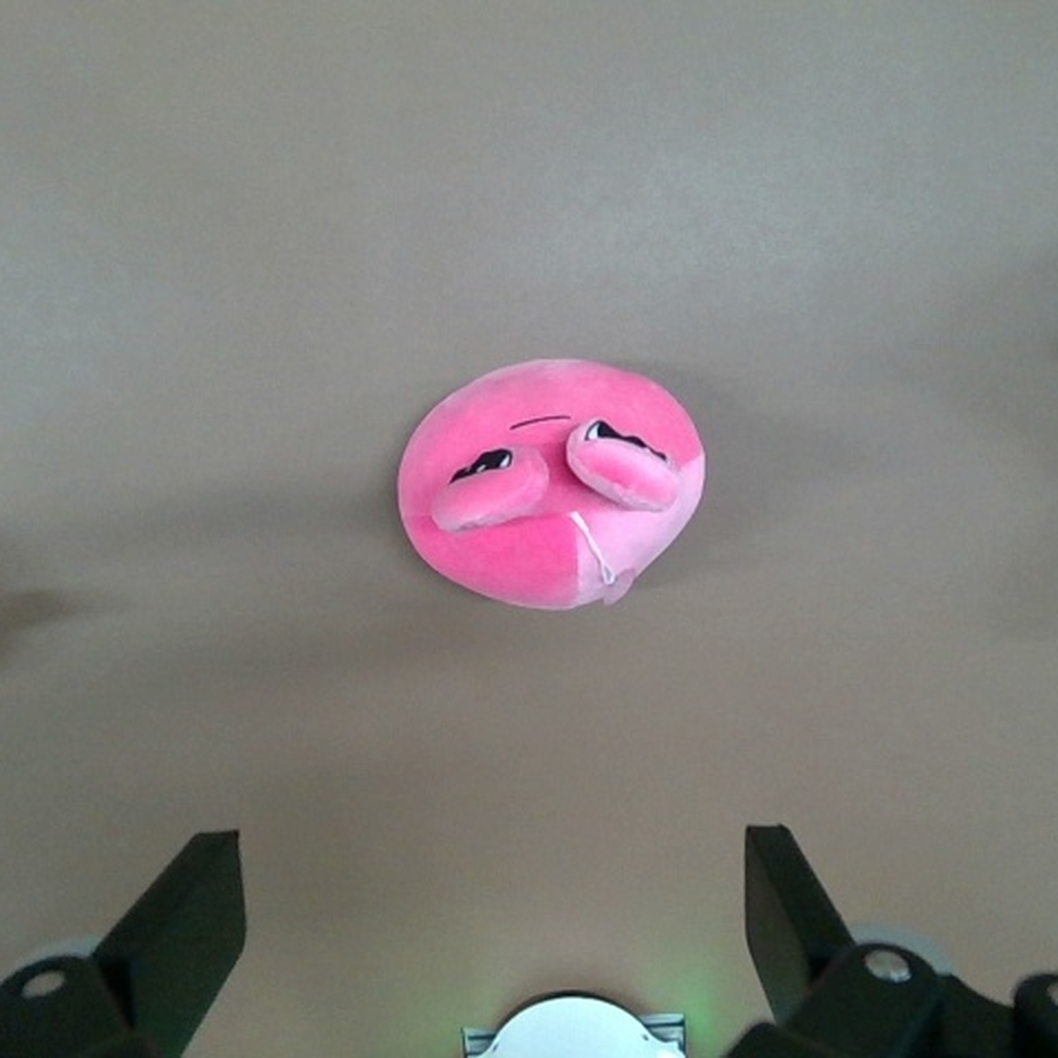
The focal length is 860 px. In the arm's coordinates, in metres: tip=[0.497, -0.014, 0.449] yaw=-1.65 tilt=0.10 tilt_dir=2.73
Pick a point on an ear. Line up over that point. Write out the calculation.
Ear: at (503, 486)
Where the gripper would land: (541, 525)
Offset right in the image: about -0.016 m
Offset up in the image: about 0.028 m
Image right, in the arm's axes = (cos(yaw), sin(yaw)) = (cos(-1.65), sin(-1.65)) = (-0.079, -0.997)
Image up, in the arm's axes = (-sin(yaw), cos(yaw)) = (0.997, -0.079)
Move = offset right * image right + offset up * image up = -0.016 * (-0.079, -0.997) + 0.028 * (0.997, -0.079) = (0.029, 0.014) m
New position = tip + move = (0.497, -0.014) + (0.029, 0.014) = (0.526, 0.000) m
Distance to move = sqrt(0.029^2 + 0.014^2) = 0.032 m
Lined up before the move (within 0.02 m)? 0.032 >= 0.02, so no
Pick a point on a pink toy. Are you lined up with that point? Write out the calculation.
Pink toy: at (552, 474)
Where the gripper would land: (541, 525)
Offset right in the image: about 0.006 m
Offset up in the image: about 0.028 m
Image right, in the arm's axes = (cos(yaw), sin(yaw)) = (cos(-1.65), sin(-1.65)) = (-0.079, -0.997)
Image up, in the arm's axes = (-sin(yaw), cos(yaw)) = (0.997, -0.079)
Move = offset right * image right + offset up * image up = 0.006 * (-0.079, -0.997) + 0.028 * (0.997, -0.079) = (0.027, -0.008) m
New position = tip + move = (0.497, -0.014) + (0.027, -0.008) = (0.524, -0.022) m
Distance to move = sqrt(0.027^2 + (-0.008)^2) = 0.028 m
Lined up (within 0.02 m)? 0.028 >= 0.02, so no
